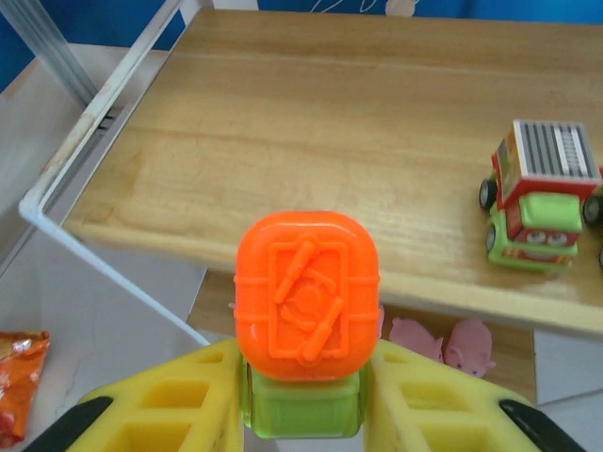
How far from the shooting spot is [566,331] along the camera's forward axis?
0.467 feet

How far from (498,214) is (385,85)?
106 mm

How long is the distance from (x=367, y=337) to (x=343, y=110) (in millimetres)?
164

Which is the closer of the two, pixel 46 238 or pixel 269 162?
pixel 269 162

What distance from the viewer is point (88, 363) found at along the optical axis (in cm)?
48.4

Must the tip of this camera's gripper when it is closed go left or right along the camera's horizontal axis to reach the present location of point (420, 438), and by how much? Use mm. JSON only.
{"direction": "right", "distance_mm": 16}

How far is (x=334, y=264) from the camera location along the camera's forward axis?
0.07m

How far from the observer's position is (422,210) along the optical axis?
169 mm

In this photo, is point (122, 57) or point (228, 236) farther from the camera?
point (122, 57)

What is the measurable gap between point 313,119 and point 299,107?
0.042 ft

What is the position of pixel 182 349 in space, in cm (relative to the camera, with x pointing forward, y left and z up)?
(48.3, 15.4, -16.2)

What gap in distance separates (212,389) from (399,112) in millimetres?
179

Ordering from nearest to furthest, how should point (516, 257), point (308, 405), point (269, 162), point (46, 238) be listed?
point (308, 405) < point (516, 257) < point (269, 162) < point (46, 238)

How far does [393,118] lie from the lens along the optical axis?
201 millimetres

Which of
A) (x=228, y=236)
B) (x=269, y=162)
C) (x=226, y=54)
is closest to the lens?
(x=228, y=236)

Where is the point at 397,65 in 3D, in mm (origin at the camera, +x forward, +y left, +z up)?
(223, -59, 97)

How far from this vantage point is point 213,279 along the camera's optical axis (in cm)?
35.3

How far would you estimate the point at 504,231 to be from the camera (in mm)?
144

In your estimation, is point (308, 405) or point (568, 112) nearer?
point (308, 405)

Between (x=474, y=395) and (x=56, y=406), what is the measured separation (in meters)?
0.56

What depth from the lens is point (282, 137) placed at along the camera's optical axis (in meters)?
0.20

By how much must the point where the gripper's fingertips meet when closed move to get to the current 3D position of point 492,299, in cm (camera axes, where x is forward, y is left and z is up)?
(5.2, -7.5, 0.4)

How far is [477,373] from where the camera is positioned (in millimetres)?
270

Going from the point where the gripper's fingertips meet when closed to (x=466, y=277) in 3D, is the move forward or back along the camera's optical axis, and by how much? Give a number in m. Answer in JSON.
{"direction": "forward", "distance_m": 0.057}

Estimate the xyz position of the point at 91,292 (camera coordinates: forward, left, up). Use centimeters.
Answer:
(53.7, 30.4, -9.7)

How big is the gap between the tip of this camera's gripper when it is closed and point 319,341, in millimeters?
33
